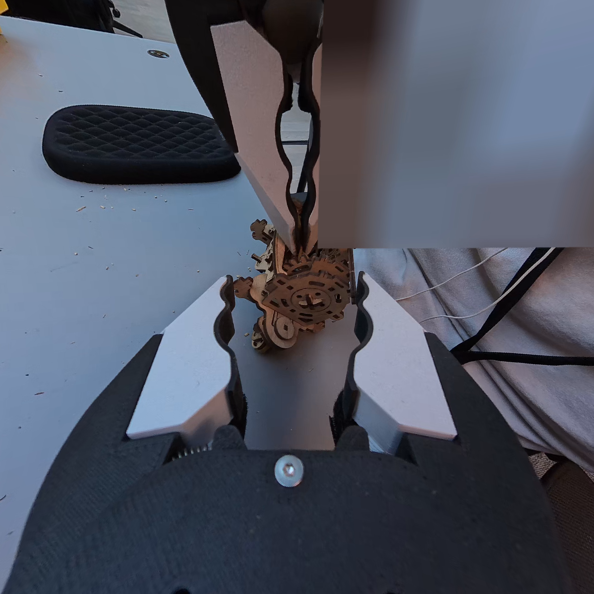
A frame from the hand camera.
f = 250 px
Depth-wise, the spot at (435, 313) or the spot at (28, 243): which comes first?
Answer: spot at (28, 243)
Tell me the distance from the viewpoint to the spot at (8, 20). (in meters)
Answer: 0.389
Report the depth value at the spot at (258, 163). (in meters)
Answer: 0.117
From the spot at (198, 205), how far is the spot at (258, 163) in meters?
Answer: 0.157
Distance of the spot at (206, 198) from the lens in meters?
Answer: 0.258
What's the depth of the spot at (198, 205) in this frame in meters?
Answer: 0.249
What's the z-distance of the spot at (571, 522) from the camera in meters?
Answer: 0.258
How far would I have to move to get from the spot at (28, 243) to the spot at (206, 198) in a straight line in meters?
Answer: 0.143
